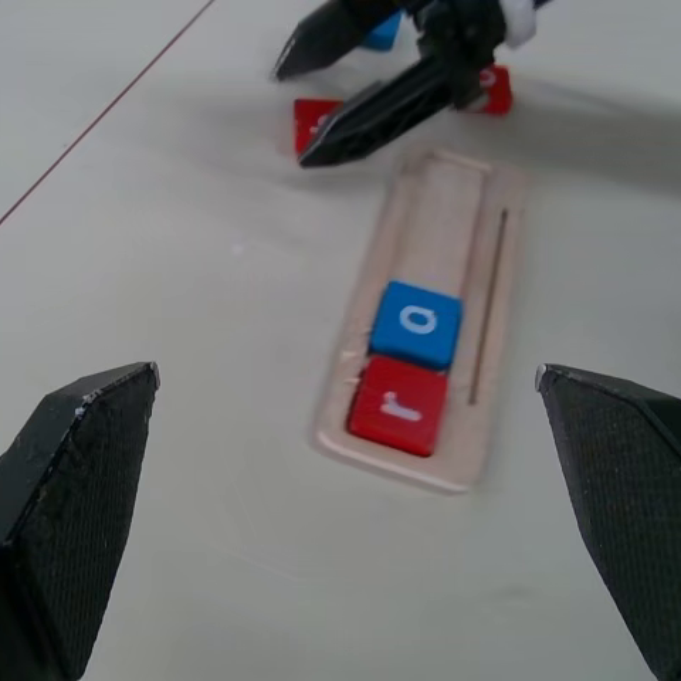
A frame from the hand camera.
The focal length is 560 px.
[request] More than 2.4 inches wide: is that true of the blue block at pixel x=419, y=319?
[reply] Nope
[request] distance camera the blue block at pixel x=419, y=319
Report lengths in inches. Digits only.
[reply] 8.2
